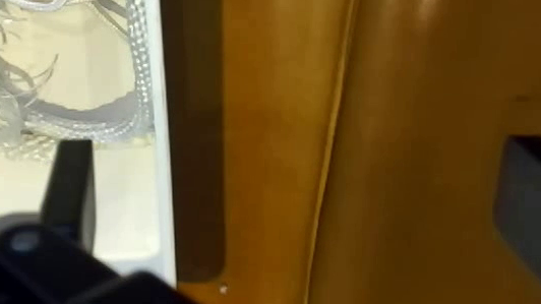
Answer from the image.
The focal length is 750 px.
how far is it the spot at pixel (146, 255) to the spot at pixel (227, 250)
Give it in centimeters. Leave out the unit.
5.6
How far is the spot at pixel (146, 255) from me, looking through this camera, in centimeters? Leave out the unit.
51.6
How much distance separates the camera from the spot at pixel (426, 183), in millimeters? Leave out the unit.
504
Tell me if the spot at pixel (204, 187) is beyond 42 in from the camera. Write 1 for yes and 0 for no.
0
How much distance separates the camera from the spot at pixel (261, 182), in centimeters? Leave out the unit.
50.2
